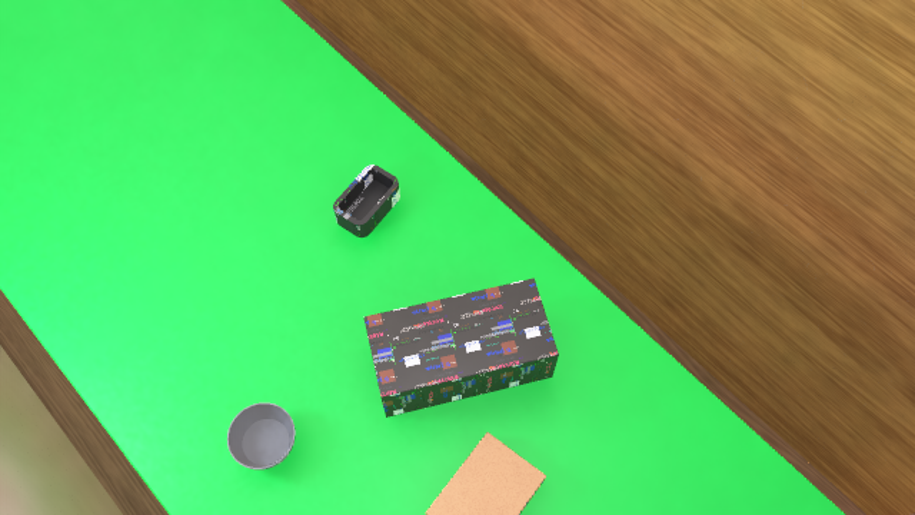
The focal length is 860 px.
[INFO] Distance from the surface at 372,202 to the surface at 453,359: 28.8cm
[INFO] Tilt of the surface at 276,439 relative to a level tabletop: 0 deg
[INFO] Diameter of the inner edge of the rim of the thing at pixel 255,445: 7.5cm
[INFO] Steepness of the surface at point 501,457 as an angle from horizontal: 0 deg
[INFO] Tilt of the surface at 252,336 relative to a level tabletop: 0 deg
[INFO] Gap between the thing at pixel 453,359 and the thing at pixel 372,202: 14.9cm
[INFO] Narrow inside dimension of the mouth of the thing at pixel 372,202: 4.0cm
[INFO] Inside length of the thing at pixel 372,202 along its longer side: 7.6cm
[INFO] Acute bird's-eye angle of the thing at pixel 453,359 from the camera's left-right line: 14 deg
